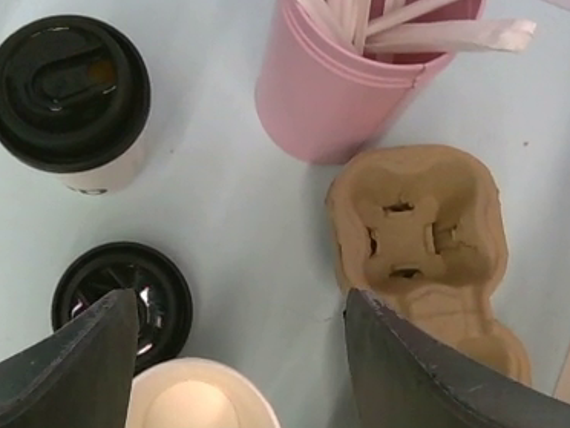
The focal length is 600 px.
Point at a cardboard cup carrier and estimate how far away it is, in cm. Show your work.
Location: (422, 230)
Endpoints: (340, 287), (507, 256)
Span in pixels = √((507 - 340)² + (287 - 256)²) = 170 px
True span ≈ 10.5 cm
Depth = focal length · true span / span in pixels = 600 · 10.5 / 170 = 37.1 cm
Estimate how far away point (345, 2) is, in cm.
34.1
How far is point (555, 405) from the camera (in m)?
0.078
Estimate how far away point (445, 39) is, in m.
0.299
